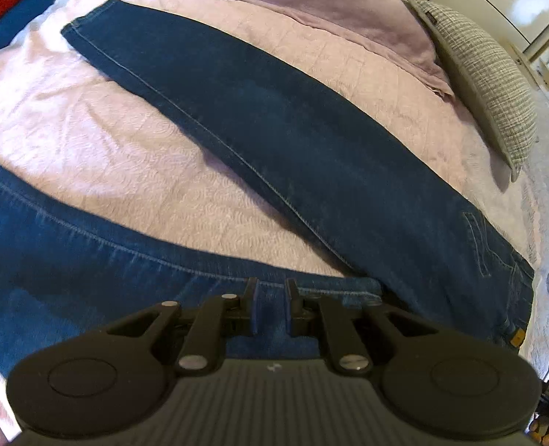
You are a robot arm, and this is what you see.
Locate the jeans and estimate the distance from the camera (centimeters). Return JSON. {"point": [316, 138], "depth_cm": 29.8}
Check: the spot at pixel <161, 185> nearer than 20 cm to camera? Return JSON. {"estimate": false}
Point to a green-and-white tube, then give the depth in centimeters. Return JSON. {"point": null, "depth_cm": null}
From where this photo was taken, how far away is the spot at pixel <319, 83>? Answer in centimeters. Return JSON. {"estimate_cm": 33.4}
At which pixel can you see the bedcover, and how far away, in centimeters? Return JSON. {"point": [114, 159], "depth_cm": 24.0}
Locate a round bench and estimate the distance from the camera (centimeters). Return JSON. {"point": null, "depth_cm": null}
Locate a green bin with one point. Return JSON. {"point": null}
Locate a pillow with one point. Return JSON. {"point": [488, 79]}
